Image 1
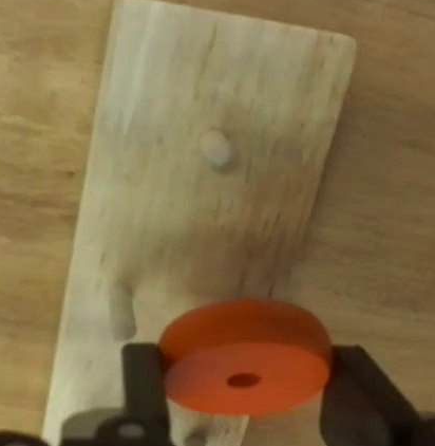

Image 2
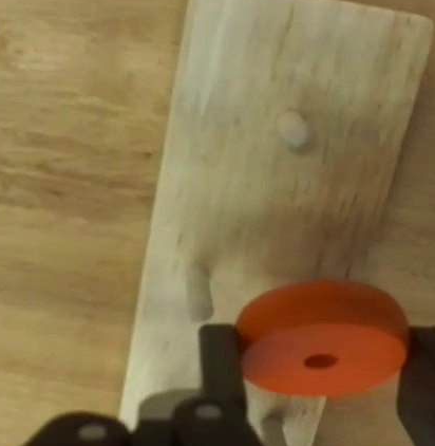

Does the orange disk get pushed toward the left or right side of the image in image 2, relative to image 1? right
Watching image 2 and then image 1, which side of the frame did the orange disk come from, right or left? right
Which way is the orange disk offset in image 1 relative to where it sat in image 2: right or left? left
